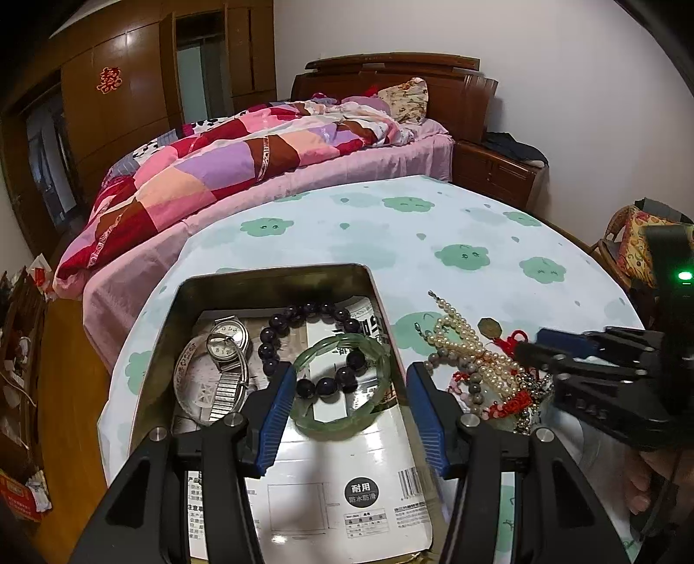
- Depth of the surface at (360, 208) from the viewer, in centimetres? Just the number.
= 33.7
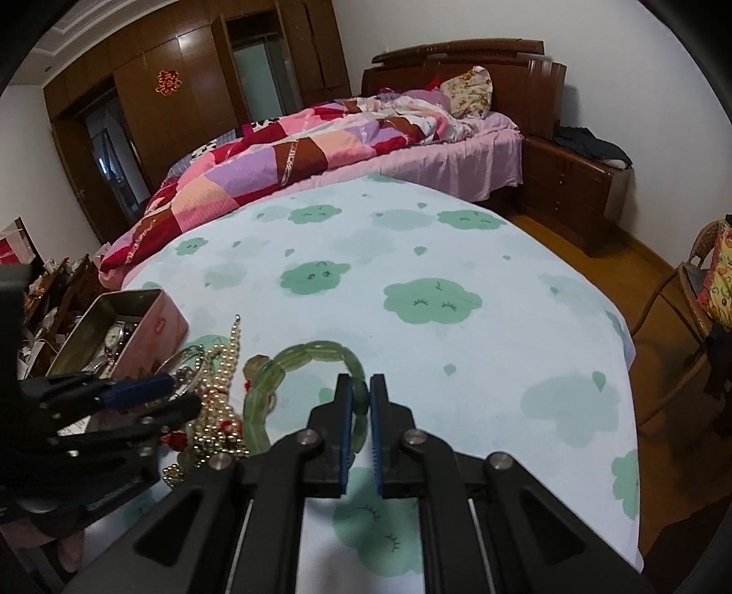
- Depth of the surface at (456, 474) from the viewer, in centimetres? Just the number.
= 6.1
